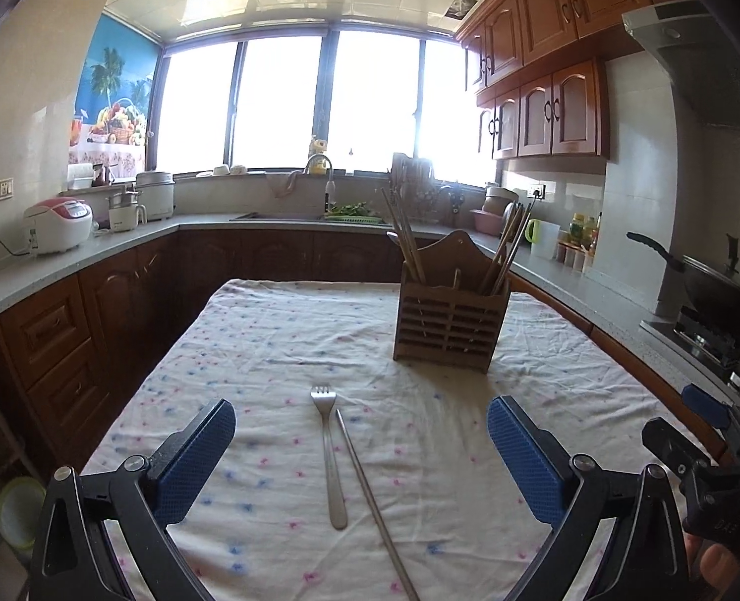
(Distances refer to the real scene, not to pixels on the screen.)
Based on this photo, what's the distance between pixel (329, 430) and pixel (403, 124)?
=> 210.1 cm
I'm trying to tell which is farther from the camera, pixel (120, 253) or pixel (403, 124).
=> Pixel (403, 124)
Please report the distance between the lens and pixel (148, 137).
=> 161.3 cm
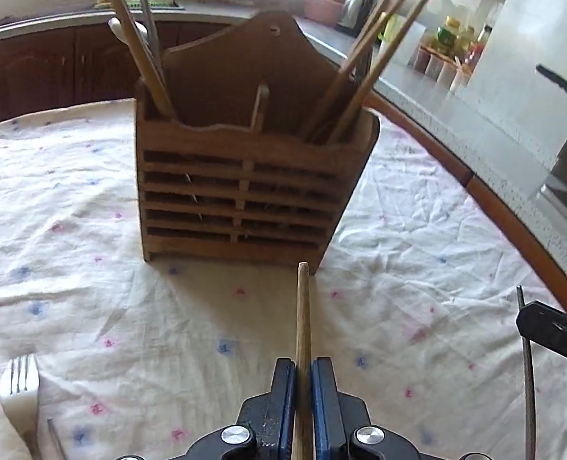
Based on this photo, what's the distance between pixel (485, 304) and pixel (531, 148)?
=> 59.5 cm
I'm trying to tell which is farther from the camera, pixel (485, 304) or pixel (283, 445).
=> Pixel (485, 304)
Please report the distance between the lens and pixel (531, 148).
=> 67.2 cm
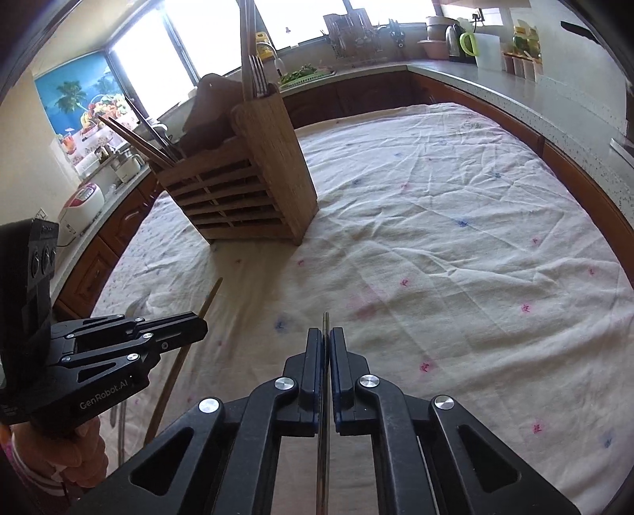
Based on this photo, what's the distance between pixel (387, 387) and pixel (264, 266)?
=> 17.6 cm
I'm trying to tell which is farther from the camera, pixel (343, 400) or pixel (304, 265).
=> Pixel (304, 265)
Please report the distance between the lens and pixel (264, 266).
=> 22.6 cm
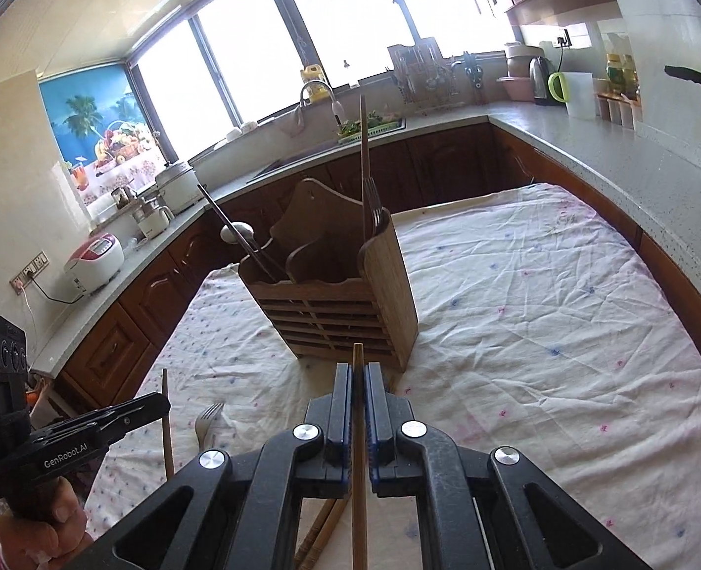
Based on this photo, what's the distance between pixel (437, 269) and pixel (540, 352)?
=> 18.8 cm
I'm trying to tell which is farther from the camera, pixel (518, 82) or pixel (308, 387).
=> Pixel (518, 82)
Please report the distance between the lens and pixel (540, 352).
=> 24.2 cm
